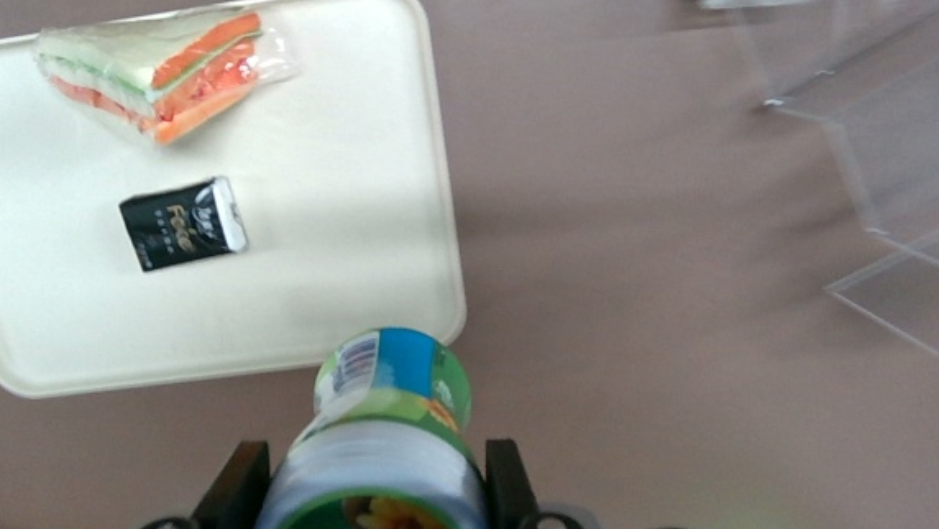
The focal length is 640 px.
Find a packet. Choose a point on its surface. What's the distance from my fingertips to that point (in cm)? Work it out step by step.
Where the fingertips would meet: pixel (381, 464), depth ≈ 15.5 cm
Packet: pixel (184, 224), depth ≈ 43.8 cm
Forward = object depth - fingertip depth = 43.8 - 15.5 = 28.3 cm
Right of the fingertips ≈ -15.4 cm
Down from the fingertips ≈ -6.9 cm
Straight-line distance = sqrt(forward^2 + right^2 + down^2) = sqrt(28.3^2 + (-15.4)^2 + (-6.9)^2) = 32.9 cm
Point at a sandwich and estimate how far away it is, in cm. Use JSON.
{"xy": [168, 66], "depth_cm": 35.0}
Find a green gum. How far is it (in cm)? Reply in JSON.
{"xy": [378, 503], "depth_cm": 12.8}
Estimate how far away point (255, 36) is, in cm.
42.8
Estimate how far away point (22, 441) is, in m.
0.528
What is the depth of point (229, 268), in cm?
47.9
